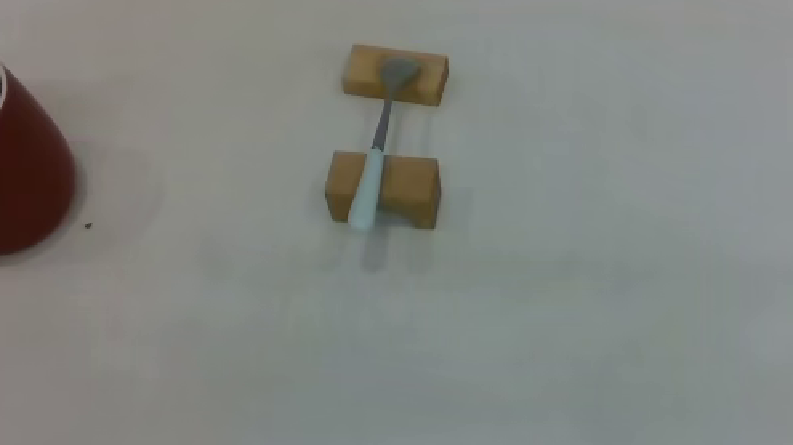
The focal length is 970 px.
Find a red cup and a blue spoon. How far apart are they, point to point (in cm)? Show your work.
Red cup: pixel (7, 162), depth: about 51.8 cm
Blue spoon: pixel (370, 170), depth: about 54.5 cm
Gap across the image: about 18.8 cm
Depth gap = 54.5 - 51.8 = 2.7 cm
Total distance = sqrt(gap across the image^2 + depth gap^2) = sqrt(18.8^2 + 2.7^2) = 19.0 cm
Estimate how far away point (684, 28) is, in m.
0.629
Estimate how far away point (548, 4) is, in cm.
64.1
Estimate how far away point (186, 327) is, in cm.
53.2
